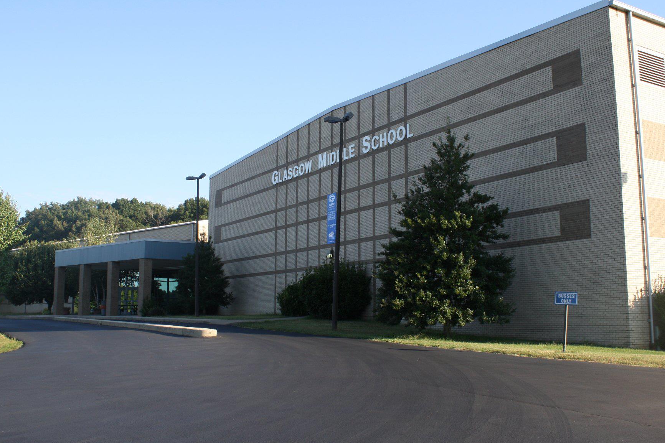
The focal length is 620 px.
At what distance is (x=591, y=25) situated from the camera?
76.4 ft

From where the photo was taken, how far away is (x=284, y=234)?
139 ft

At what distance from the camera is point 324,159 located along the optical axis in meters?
39.0

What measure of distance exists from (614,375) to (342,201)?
25.3m

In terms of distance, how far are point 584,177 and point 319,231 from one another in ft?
62.3

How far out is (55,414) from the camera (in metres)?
8.45

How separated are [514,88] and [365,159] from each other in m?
11.0

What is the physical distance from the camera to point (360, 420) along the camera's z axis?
7787 mm

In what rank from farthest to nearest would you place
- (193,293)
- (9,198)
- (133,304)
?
(133,304)
(193,293)
(9,198)

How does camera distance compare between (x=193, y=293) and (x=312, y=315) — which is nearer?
(x=312, y=315)

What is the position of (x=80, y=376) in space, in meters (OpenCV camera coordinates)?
(-5.07, 3.12, 12.51)

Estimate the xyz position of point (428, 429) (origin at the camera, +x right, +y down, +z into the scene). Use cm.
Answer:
(111, 241, 727)

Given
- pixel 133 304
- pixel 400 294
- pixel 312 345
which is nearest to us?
pixel 312 345

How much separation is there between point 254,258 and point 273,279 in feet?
10.8

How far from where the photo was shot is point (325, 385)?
35.4 feet

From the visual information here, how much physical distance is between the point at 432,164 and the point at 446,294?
5.15m

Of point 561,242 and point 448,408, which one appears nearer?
point 448,408

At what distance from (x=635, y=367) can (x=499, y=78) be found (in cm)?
1589

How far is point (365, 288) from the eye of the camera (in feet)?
113

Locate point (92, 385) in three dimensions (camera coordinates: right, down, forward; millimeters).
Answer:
(-4353, 2972, 11268)

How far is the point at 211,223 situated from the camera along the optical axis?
53.2m

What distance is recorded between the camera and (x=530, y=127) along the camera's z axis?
25296 mm
